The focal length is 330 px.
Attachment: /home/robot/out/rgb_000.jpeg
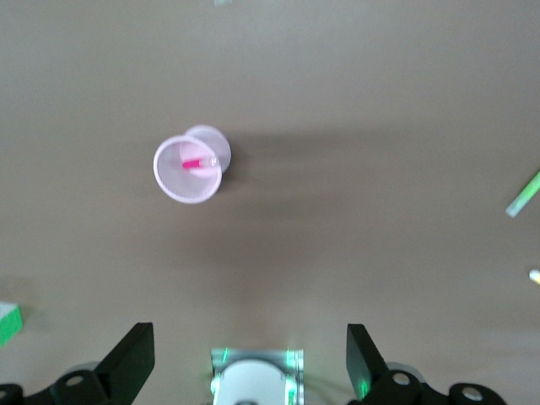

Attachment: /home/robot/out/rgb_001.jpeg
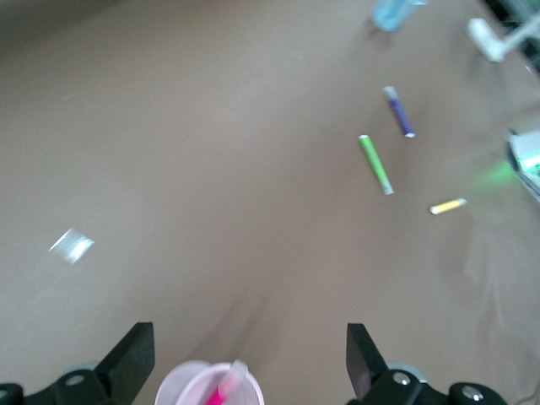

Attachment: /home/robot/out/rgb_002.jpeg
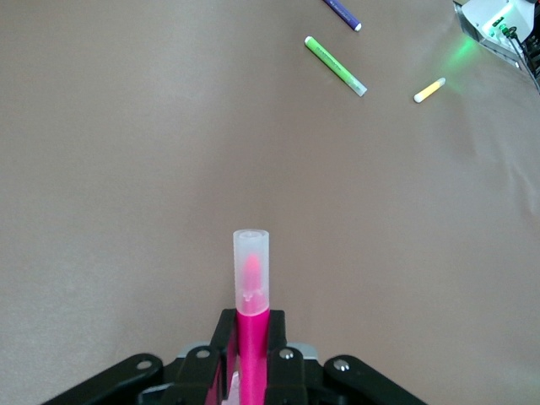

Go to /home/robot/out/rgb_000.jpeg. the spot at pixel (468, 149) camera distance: 49.0 centimeters
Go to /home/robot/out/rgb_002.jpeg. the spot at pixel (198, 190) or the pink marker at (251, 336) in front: the pink marker at (251, 336)
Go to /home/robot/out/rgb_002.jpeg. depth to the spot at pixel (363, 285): 36.0 centimeters
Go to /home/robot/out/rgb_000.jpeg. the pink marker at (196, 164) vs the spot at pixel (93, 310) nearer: the pink marker at (196, 164)
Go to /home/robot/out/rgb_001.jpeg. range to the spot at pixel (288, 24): 68.4 centimeters
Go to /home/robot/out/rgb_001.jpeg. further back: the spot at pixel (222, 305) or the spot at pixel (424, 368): the spot at pixel (424, 368)
